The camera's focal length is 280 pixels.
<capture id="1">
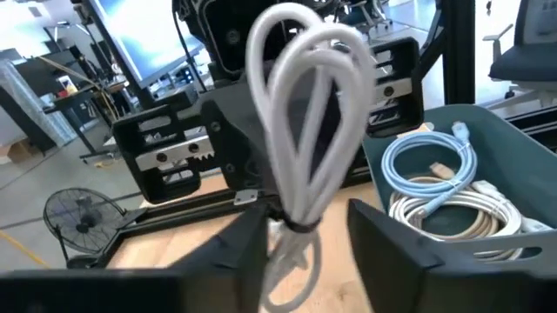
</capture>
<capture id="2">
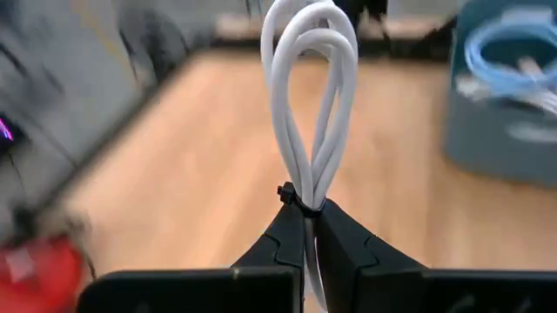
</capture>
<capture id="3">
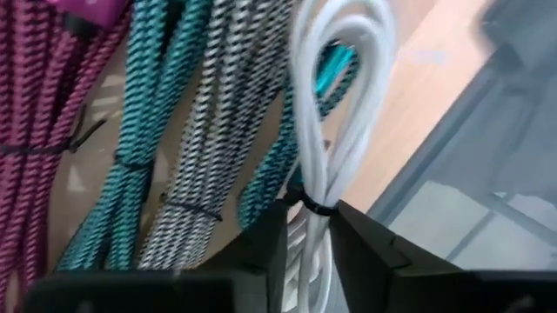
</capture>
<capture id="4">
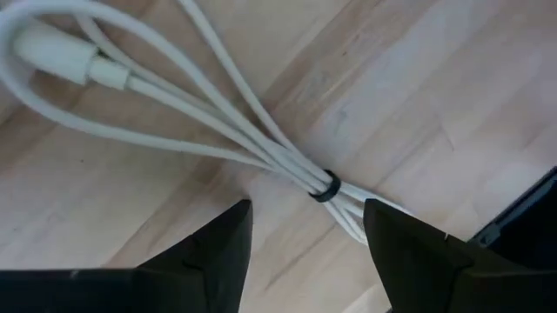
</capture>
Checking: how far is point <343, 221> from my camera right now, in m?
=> 0.126 m.
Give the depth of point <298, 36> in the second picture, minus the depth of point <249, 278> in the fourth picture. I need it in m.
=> -0.056 m.
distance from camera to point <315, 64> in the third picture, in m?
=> 0.091 m.
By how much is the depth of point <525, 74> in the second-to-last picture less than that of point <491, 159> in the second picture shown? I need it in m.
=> 0.172 m.
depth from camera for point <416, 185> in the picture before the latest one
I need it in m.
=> 0.165 m.
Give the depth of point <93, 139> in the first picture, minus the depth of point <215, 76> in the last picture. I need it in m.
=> 4.708 m.
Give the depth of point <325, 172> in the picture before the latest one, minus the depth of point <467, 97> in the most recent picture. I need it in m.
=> -0.031 m.
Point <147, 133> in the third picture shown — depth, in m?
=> 0.092 m.
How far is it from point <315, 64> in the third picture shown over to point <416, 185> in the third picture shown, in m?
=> 0.111 m.
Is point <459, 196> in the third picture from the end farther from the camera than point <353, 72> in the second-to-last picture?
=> Yes.
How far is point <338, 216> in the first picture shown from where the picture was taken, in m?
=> 0.493 m.
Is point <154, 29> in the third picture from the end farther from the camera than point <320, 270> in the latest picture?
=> Yes.
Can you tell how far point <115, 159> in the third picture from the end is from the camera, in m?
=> 0.508 m.
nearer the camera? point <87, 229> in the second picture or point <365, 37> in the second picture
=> Point <87, 229> in the second picture.
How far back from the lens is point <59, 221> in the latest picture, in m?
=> 0.089 m.
